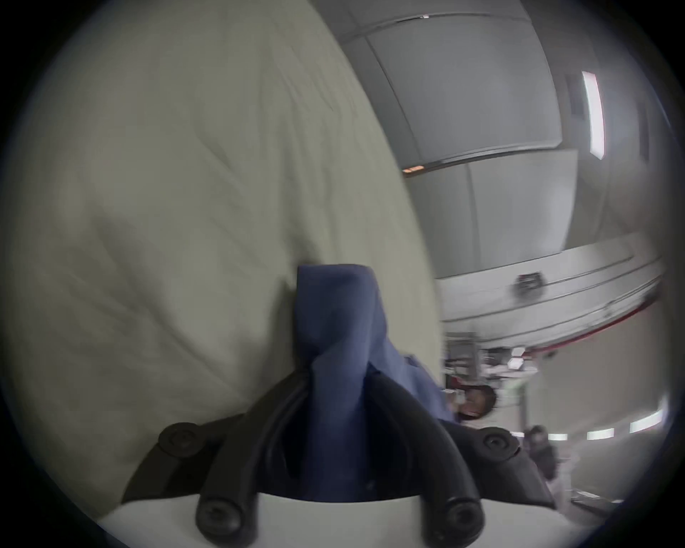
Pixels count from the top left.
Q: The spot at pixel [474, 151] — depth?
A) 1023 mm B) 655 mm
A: A) 1023 mm
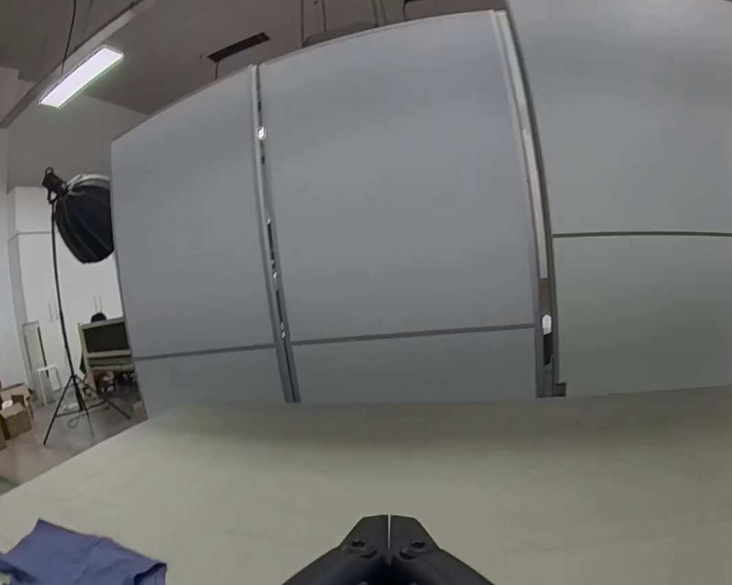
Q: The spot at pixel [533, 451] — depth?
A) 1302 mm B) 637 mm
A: B) 637 mm
